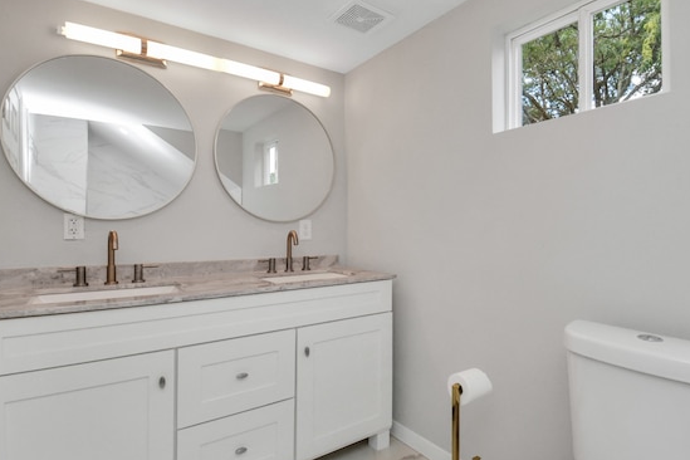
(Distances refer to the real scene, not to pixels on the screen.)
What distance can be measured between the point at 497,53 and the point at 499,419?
5.21 ft

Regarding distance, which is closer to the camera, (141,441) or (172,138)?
(141,441)

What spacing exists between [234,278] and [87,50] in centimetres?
127

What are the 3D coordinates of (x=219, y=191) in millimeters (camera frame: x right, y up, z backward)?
(-693, 216, -2194)

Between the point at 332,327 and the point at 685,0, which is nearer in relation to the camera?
the point at 685,0

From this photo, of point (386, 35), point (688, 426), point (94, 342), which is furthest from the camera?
point (386, 35)

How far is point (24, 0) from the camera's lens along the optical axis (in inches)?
68.0

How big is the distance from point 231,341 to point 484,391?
3.29ft

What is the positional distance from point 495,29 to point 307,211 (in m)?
1.43

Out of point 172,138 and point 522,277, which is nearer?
point 522,277

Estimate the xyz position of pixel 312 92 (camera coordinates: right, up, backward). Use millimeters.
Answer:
(-200, 859, -2412)

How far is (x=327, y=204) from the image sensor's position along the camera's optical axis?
2.55 m

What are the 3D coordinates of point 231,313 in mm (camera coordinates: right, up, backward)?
(-459, -339, -1632)

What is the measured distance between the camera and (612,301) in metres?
1.27

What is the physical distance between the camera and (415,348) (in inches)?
82.5

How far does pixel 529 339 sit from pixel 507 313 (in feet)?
0.43

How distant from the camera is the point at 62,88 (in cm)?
181

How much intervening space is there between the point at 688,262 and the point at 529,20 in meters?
1.12

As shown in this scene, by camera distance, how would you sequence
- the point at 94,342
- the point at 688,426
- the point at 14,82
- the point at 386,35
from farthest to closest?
the point at 386,35 → the point at 14,82 → the point at 94,342 → the point at 688,426

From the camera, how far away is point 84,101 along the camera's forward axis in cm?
187

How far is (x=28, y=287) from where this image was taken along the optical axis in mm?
1742

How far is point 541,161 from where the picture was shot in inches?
58.3

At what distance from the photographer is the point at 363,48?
2.24 meters
